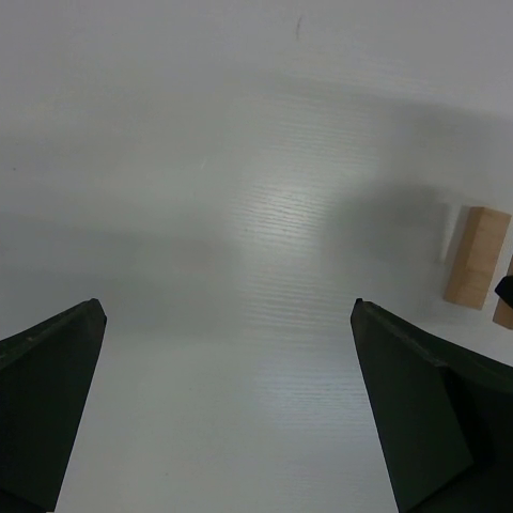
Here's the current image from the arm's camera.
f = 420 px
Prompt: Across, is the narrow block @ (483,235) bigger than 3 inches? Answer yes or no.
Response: No.

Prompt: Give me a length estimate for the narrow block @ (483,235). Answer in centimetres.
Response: Maybe 7.4 centimetres.

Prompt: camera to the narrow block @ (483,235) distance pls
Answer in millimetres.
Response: Roughly 309 millimetres from the viewpoint.

